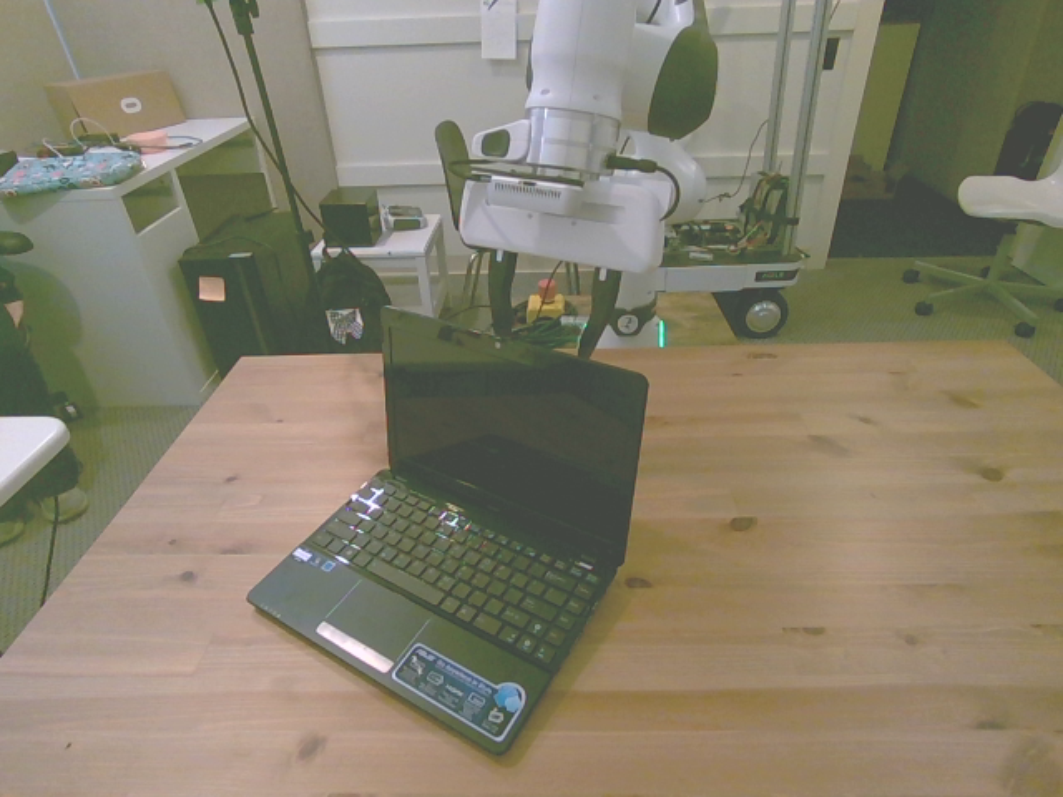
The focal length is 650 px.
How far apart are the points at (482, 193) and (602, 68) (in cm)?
15.4
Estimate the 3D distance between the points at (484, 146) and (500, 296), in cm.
13.8
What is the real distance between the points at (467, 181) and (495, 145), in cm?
4.7
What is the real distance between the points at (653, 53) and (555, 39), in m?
0.116
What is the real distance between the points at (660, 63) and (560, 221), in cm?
17.3
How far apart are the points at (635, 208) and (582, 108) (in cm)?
9.2
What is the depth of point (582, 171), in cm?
55.7
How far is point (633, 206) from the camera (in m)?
0.555
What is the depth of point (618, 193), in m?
0.558
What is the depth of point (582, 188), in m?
0.573
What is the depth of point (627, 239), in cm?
56.4
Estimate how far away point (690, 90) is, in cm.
59.8
